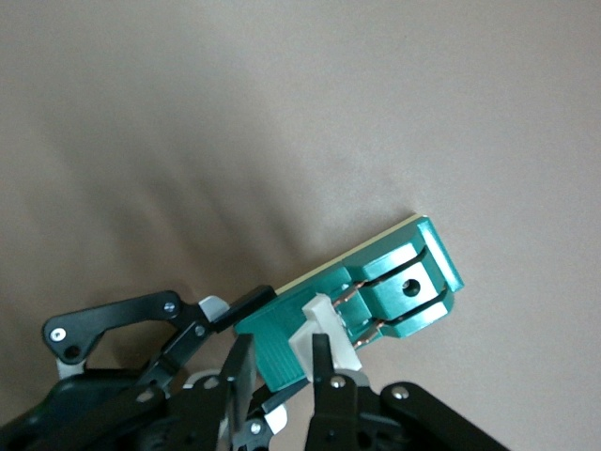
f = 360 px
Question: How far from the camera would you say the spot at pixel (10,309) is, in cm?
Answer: 22.1cm from the camera.

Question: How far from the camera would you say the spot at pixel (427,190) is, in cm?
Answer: 21.4cm from the camera.

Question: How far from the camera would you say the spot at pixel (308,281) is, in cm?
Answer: 19.7cm from the camera.

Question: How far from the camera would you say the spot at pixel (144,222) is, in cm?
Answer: 21.6cm from the camera.

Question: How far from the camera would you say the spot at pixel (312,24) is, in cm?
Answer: 20.7cm from the camera.

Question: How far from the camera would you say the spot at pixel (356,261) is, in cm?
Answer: 18.5cm from the camera.

